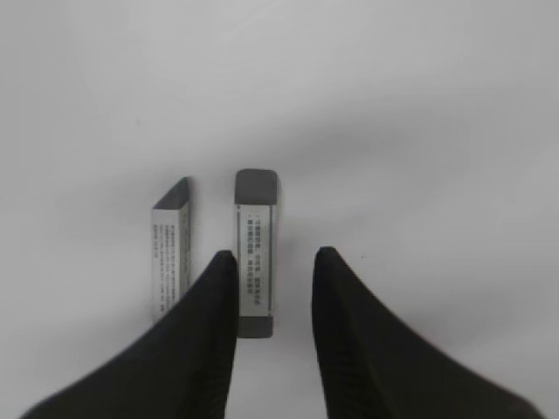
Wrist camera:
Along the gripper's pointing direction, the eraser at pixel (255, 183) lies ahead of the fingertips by 45 mm.
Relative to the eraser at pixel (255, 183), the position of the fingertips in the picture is lower.
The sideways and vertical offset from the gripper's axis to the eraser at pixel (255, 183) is 7 mm to the left and 11 mm up.
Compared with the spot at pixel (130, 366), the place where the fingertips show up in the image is higher.
